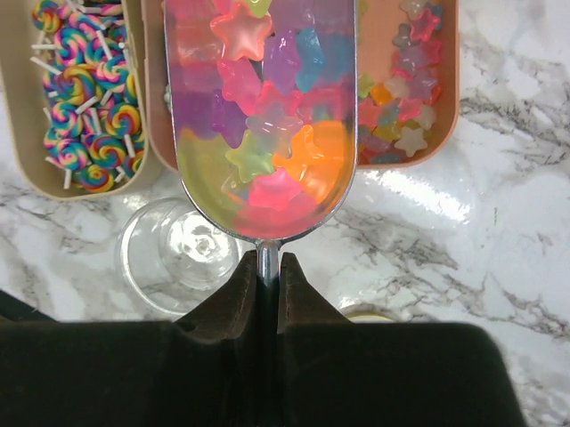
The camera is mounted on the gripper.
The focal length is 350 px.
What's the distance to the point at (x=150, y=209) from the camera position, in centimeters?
Somewhere near 28.9 cm.
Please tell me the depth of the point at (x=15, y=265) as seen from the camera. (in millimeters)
Around 306 mm.
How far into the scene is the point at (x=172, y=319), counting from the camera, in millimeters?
Its depth is about 297 mm.
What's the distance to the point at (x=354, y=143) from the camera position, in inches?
It's about 4.3 in away.
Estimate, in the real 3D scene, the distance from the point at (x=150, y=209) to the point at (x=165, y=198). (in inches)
Roughly 0.6 in.
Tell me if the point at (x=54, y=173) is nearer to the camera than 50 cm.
yes
